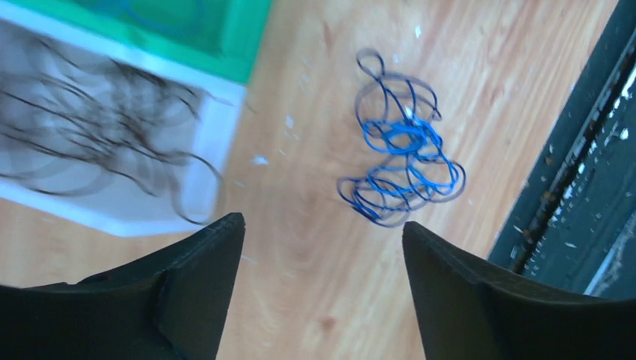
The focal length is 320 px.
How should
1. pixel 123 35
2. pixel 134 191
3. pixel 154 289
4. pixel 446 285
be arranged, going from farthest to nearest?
1. pixel 134 191
2. pixel 123 35
3. pixel 446 285
4. pixel 154 289

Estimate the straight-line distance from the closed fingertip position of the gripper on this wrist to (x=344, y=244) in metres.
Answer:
0.16

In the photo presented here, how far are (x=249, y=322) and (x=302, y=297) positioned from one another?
6.1 cm

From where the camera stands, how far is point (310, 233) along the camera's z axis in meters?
0.30

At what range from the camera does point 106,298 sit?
0.185ft

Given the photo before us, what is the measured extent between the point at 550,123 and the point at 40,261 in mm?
482

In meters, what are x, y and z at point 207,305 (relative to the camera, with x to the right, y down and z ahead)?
(-0.038, 0.040, 0.105)

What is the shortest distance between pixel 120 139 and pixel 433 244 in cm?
27.4

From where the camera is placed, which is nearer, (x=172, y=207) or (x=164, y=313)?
(x=164, y=313)

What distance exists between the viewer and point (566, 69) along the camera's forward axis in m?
0.26

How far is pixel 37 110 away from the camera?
26.6cm

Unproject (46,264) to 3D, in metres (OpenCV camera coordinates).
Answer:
(-0.267, 0.078, 0.309)

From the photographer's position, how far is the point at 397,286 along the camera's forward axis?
0.31m

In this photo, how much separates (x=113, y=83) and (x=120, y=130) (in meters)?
0.04

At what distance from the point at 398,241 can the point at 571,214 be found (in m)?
0.16

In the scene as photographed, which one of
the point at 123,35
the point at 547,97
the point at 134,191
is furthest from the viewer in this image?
the point at 547,97

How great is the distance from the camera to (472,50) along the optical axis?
25.9 cm

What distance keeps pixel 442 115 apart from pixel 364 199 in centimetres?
9.6

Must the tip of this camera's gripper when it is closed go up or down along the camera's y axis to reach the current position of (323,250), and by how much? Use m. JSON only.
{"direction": "down", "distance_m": 0.044}

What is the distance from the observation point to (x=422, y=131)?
27.4 centimetres

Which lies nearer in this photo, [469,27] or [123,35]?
[123,35]

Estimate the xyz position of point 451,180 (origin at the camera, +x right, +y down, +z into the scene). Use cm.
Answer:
(11.2, -0.3, 28.4)

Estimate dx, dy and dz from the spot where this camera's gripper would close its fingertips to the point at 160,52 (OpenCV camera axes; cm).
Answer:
(-9.5, -9.6, 3.9)

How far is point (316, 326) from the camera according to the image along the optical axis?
32.0 cm

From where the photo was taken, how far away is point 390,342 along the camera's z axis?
1.059ft

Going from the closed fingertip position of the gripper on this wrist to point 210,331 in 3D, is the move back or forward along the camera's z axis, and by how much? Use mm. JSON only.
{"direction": "back", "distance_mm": 40}

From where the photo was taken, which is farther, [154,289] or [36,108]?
[36,108]
